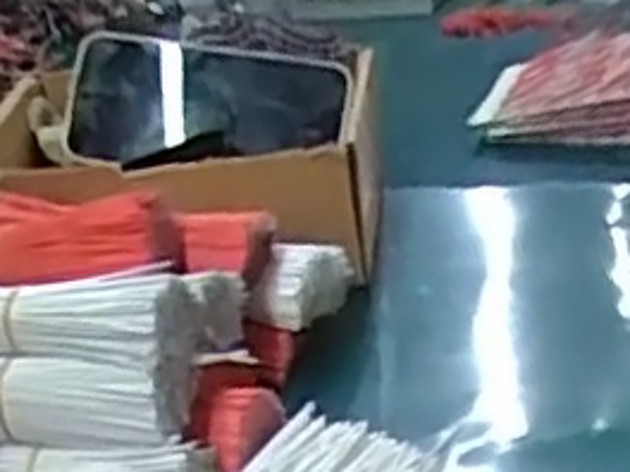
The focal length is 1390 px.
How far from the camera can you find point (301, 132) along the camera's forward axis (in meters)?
0.841

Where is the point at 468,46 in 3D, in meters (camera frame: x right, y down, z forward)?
(0.133, -0.164, 1.220)

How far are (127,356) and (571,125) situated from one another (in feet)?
1.609

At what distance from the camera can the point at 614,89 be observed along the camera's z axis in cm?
93.7

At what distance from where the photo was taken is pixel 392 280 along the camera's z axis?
75.2cm

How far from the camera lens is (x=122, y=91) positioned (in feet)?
2.651

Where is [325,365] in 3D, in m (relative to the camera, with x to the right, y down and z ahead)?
(0.005, 0.061, 0.652)

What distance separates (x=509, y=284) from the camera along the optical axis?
2.528 feet

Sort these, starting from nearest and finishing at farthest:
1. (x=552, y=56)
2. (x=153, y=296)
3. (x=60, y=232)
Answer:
(x=153, y=296) → (x=60, y=232) → (x=552, y=56)

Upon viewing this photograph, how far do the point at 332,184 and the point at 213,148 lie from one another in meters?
0.097

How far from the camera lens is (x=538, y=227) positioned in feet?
2.747

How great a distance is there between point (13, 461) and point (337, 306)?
19.6 cm

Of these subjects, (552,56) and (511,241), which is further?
(552,56)

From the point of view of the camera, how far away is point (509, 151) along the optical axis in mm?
941

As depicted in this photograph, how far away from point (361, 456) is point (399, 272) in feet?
0.677

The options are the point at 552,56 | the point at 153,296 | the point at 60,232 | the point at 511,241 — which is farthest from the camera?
the point at 552,56

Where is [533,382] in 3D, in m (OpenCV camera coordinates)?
(0.104, 0.070, 0.666)

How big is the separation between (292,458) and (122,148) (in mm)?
300

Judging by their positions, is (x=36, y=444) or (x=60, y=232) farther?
(x=60, y=232)

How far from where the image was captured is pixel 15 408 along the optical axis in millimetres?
558

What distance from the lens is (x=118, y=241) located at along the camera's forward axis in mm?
619

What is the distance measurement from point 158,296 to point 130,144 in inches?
11.21
